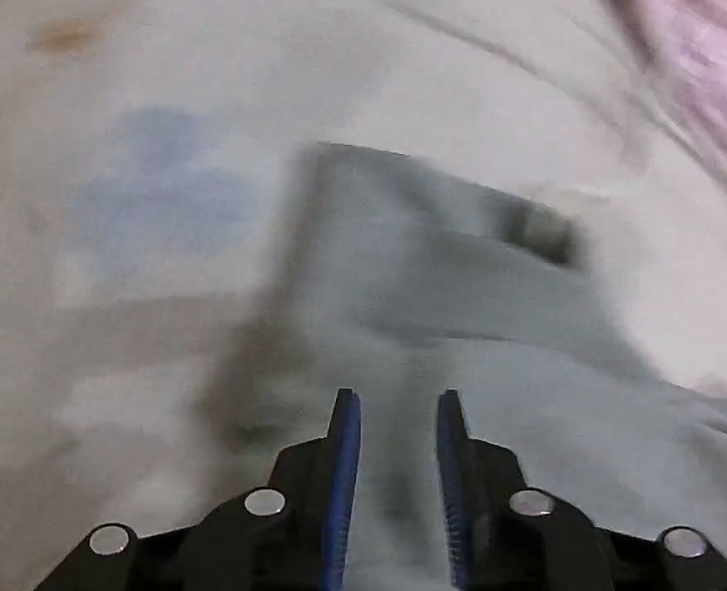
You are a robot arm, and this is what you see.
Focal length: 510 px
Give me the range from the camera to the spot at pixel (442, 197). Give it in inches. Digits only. 10.5
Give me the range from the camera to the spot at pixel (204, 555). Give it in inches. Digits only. 2.6
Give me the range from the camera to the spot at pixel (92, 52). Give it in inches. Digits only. 8.7
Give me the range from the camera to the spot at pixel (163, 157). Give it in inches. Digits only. 8.7
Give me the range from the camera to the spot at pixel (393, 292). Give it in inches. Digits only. 9.1
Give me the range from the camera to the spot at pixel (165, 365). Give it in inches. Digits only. 7.9
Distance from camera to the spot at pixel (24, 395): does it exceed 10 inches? no
